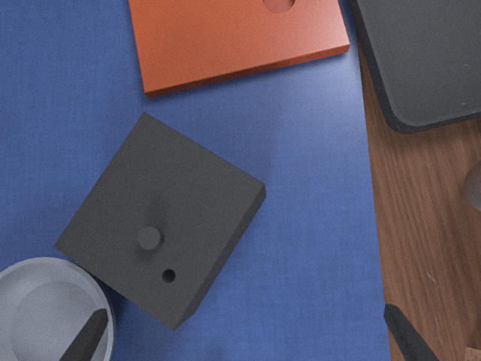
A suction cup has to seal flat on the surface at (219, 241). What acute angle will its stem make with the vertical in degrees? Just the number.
0
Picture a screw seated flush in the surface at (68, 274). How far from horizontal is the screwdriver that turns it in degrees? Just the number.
50
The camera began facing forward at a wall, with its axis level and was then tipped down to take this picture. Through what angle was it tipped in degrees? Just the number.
79
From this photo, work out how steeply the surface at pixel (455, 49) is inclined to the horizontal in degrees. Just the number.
0
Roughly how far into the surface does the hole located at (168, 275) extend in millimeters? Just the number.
6
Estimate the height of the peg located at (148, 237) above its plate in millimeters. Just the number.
8
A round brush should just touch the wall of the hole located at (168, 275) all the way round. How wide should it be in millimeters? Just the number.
6
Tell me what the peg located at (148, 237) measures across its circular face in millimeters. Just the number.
10
